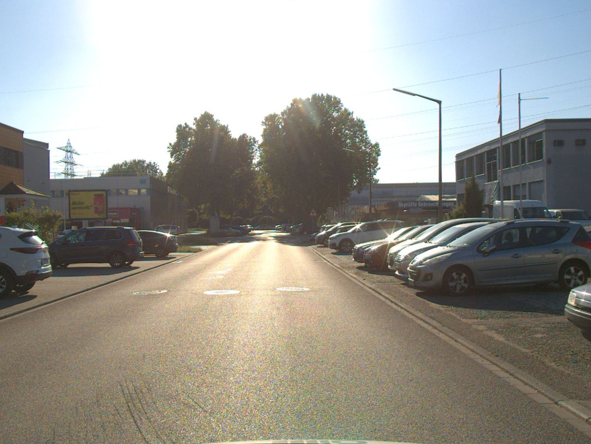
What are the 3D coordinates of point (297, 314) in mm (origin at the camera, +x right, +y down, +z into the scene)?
(43, 1566, 10607)

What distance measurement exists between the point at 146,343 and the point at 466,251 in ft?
24.9

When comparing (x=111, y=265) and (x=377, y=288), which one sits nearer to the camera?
(x=377, y=288)

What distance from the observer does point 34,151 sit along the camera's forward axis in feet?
190

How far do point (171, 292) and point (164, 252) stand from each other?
18.9 meters

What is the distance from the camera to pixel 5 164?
4418 cm

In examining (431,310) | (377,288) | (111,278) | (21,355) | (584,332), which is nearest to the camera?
(584,332)

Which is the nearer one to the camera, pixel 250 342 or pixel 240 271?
pixel 250 342

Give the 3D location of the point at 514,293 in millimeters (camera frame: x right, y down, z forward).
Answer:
(4731, 1459, 12935)

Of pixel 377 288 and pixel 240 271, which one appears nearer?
pixel 377 288

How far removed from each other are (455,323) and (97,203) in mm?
55573

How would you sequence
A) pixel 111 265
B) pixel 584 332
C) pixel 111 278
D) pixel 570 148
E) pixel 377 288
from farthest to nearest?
pixel 570 148
pixel 111 265
pixel 111 278
pixel 377 288
pixel 584 332

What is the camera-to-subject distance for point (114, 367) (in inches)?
259

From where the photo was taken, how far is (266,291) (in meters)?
14.5

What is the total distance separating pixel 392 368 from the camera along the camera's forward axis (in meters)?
6.47

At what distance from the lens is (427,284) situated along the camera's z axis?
13.0 metres

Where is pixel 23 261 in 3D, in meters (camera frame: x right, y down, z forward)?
(-6.45, 0.89, 14.09)

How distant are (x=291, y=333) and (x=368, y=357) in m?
1.84

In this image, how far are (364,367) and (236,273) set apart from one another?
553 inches

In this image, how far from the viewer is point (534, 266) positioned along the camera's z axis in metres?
12.2

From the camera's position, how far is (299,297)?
519 inches

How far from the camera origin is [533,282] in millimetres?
12909

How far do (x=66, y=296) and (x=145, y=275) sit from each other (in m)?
6.96
